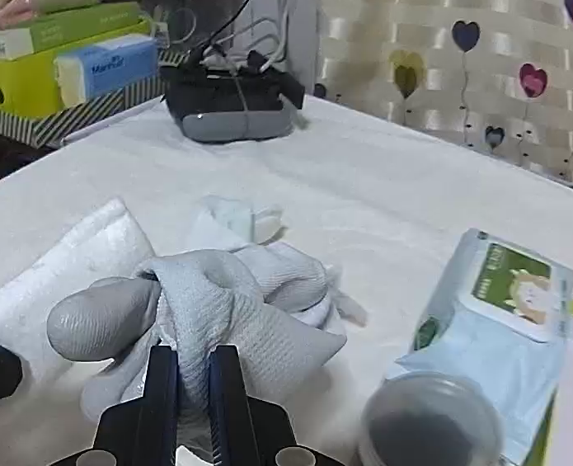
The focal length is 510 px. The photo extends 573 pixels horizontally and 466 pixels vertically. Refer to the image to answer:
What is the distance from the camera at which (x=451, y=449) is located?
0.207m

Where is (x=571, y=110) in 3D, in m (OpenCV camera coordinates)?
(0.453, -0.184, 0.685)

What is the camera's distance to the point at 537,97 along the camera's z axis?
687mm

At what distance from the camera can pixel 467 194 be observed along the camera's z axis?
0.509 metres

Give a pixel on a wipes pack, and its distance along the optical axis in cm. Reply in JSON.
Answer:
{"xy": [495, 331], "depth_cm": 25.6}

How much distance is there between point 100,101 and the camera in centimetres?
61.9

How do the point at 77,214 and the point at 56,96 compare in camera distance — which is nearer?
the point at 77,214

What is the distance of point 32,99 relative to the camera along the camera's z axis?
0.598 m

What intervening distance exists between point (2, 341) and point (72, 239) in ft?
0.152

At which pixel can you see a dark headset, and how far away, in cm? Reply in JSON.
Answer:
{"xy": [232, 105], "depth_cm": 54.8}

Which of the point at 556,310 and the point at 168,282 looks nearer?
the point at 168,282

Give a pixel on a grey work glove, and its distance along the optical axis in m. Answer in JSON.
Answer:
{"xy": [232, 316], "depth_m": 0.133}

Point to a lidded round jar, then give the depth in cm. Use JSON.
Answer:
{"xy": [428, 436], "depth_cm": 21.4}

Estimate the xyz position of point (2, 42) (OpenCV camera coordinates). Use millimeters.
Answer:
(-357, -251, 547)

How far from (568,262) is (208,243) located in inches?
13.06

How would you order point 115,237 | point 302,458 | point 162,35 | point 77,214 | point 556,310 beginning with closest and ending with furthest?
point 302,458 → point 115,237 → point 556,310 → point 77,214 → point 162,35

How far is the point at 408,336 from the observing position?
341mm

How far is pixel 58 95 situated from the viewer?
2.051 ft

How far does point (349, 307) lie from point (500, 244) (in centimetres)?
11.7

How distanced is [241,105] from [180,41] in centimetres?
38.9

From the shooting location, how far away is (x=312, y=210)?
46.1 cm
